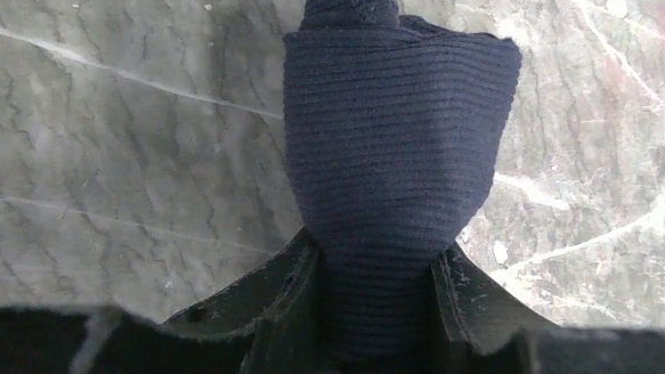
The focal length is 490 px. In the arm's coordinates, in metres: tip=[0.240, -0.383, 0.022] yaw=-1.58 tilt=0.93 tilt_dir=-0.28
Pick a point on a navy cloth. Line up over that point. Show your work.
Navy cloth: pixel (400, 84)
Going straight down, the gripper lands at: (374, 224)
Error right in the picture ≈ -0.011 m (as if seen from straight overhead; perspective puts the point's pixel right of the landing spot)
Error up in the picture ≈ 0.036 m
Picture right, in the arm's axes = (cos(yaw), sin(yaw)) = (cos(-1.58), sin(-1.58)) = (-0.009, -1.000)
Picture up, in the arm's axes = (-sin(yaw), cos(yaw)) = (1.000, -0.009)
Move = error right × picture right + error up × picture up = -0.011 × (-0.009, -1.000) + 0.036 × (1.000, -0.009) = (0.036, 0.011) m
Goal = tip + move = (0.240, -0.383) + (0.036, 0.011) = (0.276, -0.372) m
Length of the move = √(0.036² + 0.011²) = 0.038 m
Lined up before the move (within 0.02 m)? 0.038 ≥ 0.02, so no
